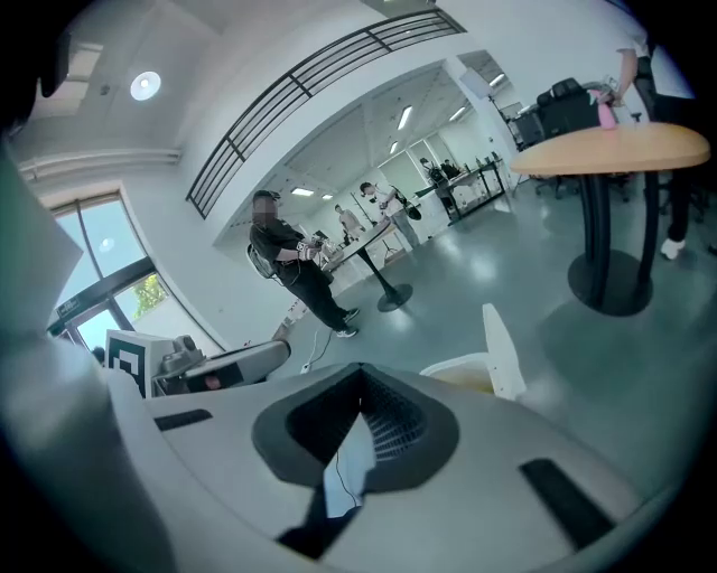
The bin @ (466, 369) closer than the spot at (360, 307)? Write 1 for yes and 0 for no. 1
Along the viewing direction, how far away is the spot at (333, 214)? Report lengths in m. about 6.60 metres
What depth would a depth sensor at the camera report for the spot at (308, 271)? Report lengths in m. about 1.57 metres
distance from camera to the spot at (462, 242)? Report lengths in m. about 1.79 metres
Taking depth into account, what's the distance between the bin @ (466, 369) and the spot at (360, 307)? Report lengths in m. about 1.76 metres
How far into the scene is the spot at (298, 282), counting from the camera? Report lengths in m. about 1.51 metres
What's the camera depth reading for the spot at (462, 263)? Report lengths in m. about 1.50 metres
